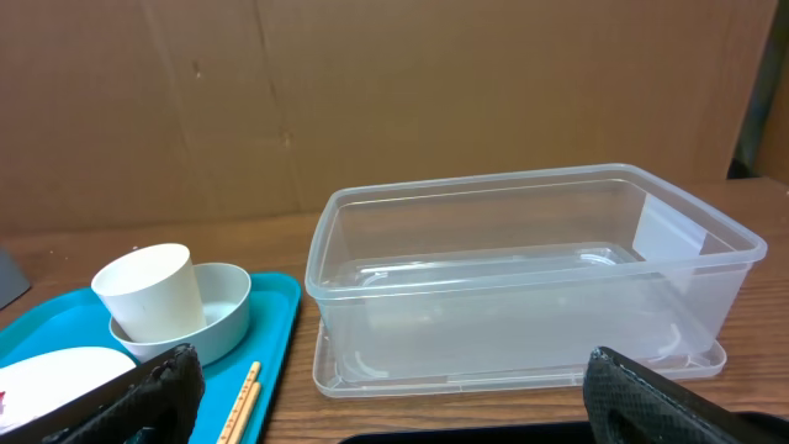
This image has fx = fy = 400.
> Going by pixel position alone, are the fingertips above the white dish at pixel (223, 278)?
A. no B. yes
A
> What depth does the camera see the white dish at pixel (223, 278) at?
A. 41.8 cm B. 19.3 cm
A
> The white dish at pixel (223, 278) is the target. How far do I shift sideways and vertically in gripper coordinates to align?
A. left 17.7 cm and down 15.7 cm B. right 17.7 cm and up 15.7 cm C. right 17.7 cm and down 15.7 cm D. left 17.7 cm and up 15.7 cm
A
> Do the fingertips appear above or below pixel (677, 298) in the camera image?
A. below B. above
A
